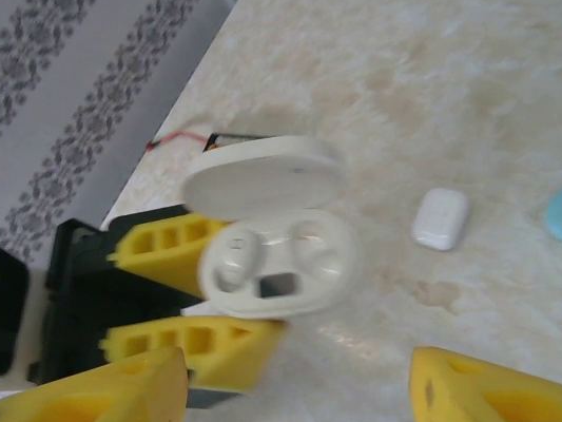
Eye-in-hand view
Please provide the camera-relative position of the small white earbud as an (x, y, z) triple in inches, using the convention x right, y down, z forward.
[-0.8, 0.6, 6.1]
